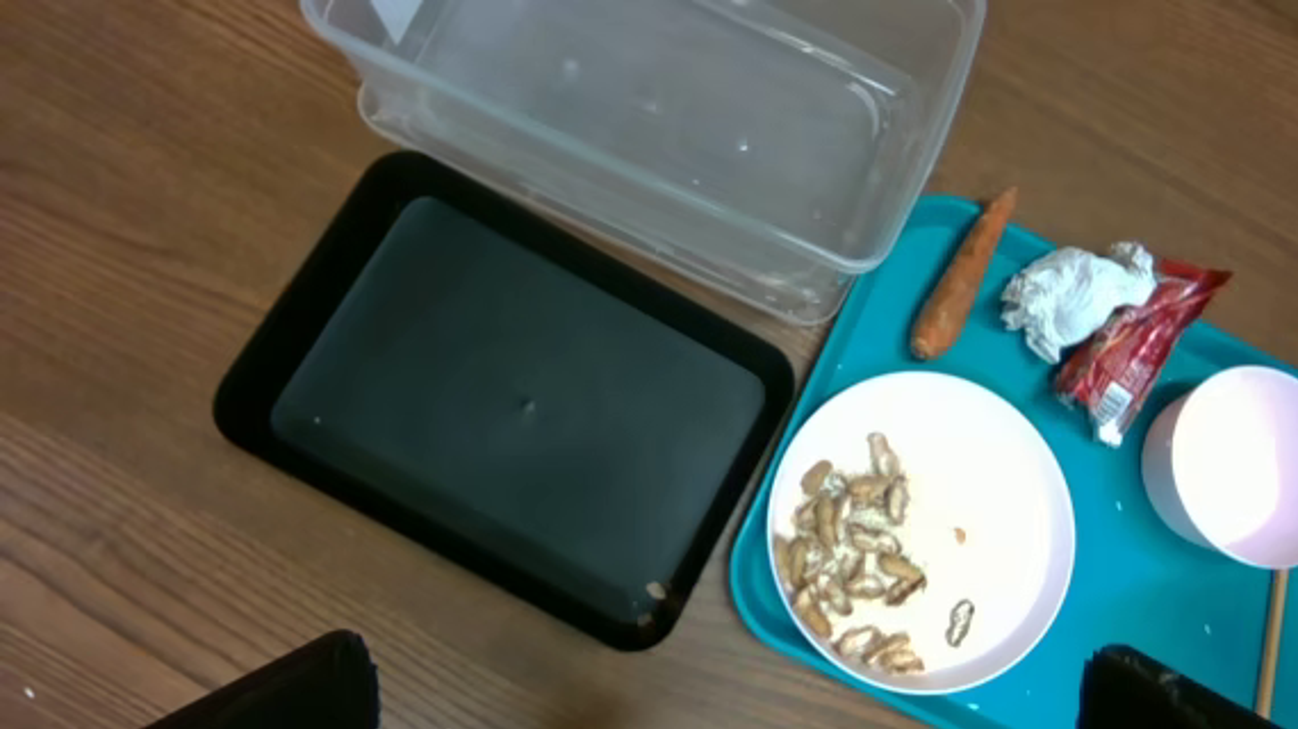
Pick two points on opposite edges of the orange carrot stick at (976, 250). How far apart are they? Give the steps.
Real span ≈ 11.9 cm
Endpoints: (922, 359), (1007, 190)
Apparent span = √((1007 − 922)² + (359 − 190)²) = 189 px
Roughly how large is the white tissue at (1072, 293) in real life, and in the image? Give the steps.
Real span ≈ 8.6 cm
Endpoints: (1019, 329), (1142, 246)
Apparent span = √((1142 − 1019)² + (329 − 246)²) = 148 px
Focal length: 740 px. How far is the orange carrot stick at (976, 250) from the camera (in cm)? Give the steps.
Depth = focal length × real span / apparent span = 740 × 11.9 / 189 = 46.6 cm
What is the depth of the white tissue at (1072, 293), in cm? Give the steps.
Depth = focal length × real span / apparent span = 740 × 8.6 / 148 = 43.0 cm
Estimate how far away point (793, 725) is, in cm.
42.7
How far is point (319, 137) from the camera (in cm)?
44.4
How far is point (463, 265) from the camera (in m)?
0.441
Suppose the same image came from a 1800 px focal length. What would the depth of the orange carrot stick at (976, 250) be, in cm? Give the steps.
Depth = focal length × real span / apparent span = 1800 × 11.9 / 189 = 113.3 cm
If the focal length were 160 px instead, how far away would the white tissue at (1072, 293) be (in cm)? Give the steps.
Depth = focal length × real span / apparent span = 160 × 8.6 / 148 = 9.3 cm
